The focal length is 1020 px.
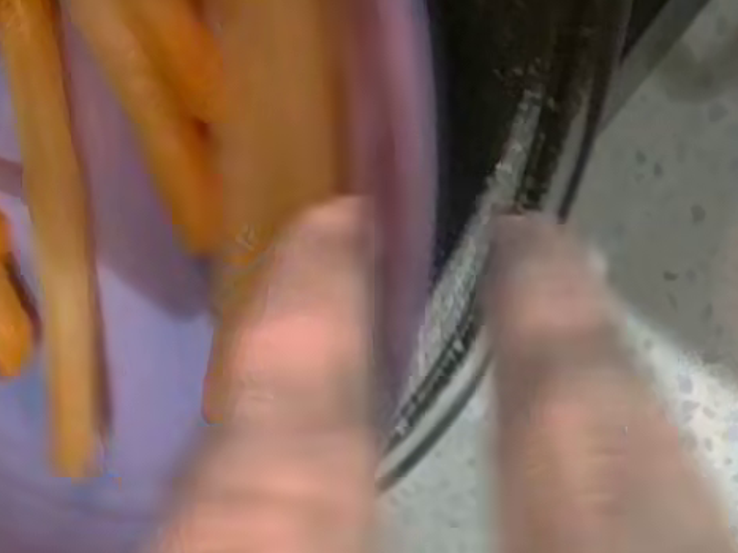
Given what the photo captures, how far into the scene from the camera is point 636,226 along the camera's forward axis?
184 mm

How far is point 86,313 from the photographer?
0.167 meters

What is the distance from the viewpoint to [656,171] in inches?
7.07

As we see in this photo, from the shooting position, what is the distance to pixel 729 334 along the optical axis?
0.588 feet

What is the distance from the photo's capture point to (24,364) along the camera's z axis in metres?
0.178

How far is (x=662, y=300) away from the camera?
0.184 m

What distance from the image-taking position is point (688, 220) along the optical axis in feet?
0.585
